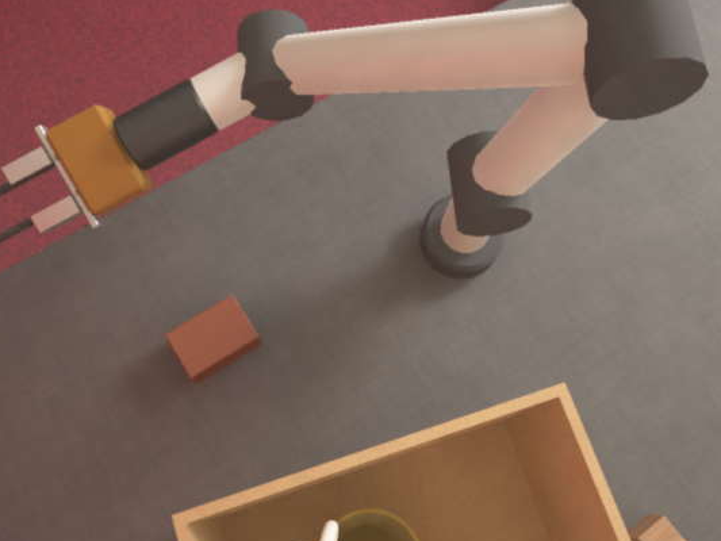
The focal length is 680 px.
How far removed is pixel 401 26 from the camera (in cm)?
49.6

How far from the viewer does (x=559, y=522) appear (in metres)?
0.585

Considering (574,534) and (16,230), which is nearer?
(574,534)

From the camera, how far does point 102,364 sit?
662 mm

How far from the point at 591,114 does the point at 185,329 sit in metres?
0.406

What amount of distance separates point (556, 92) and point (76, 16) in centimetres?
170.8

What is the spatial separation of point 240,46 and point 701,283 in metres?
0.527

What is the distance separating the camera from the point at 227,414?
652 mm

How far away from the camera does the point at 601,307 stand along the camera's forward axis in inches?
27.77

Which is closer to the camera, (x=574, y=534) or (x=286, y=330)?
(x=574, y=534)

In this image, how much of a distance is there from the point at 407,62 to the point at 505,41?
7.7 cm

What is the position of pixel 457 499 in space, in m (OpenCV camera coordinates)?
(0.092, 0.217, 0.635)

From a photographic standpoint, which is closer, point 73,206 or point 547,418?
point 547,418

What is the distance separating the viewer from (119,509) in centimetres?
62.0

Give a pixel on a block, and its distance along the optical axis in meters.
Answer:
(213, 340), 0.639 meters

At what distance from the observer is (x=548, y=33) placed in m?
0.418

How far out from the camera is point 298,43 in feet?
1.820

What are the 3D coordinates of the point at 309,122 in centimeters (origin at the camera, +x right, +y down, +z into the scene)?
(-5.7, -16.5, 75.8)
